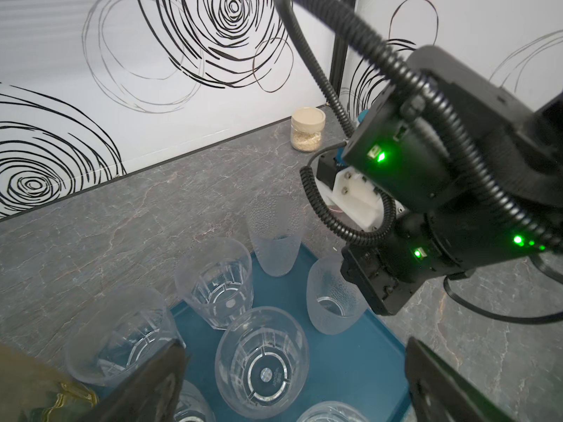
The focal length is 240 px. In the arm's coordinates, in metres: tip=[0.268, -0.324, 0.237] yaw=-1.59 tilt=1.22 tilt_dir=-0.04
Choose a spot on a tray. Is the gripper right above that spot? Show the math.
Tray: at (357, 359)
Spot straight below the gripper: (283, 405)
Error right in the picture ≈ 0.094 m
Error up in the picture ≈ 0.050 m
Picture right, in the arm's axes = (cos(yaw), sin(yaw)) = (cos(-1.59), sin(-1.59)) = (-0.019, -1.000)
Picture up, in the arm's axes = (-sin(yaw), cos(yaw)) = (1.000, -0.019)
Move = error right × picture right + error up × picture up = 0.094 × (-0.019, -1.000) + 0.050 × (1.000, -0.019) = (0.048, -0.095) m
Goal = tip + move = (0.268, -0.324) + (0.048, -0.095) = (0.316, -0.419) m
Distance to move = √(0.048² + (-0.095)²) = 0.106 m
Lined up (within 0.02 m)? 0.106 ≥ 0.02, so no
